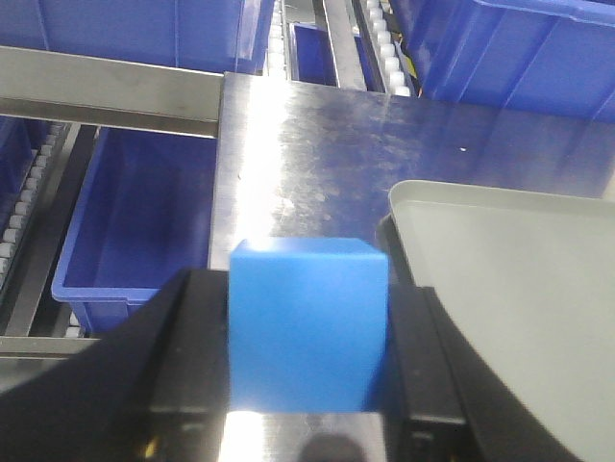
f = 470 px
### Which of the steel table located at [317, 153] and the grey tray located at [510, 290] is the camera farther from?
The steel table.

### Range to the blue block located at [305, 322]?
3.8 in.

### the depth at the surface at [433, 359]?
3.5 in.

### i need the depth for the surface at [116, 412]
2.6 in.

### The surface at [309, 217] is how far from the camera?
15.3 in.

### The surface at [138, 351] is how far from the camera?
3.2 in.

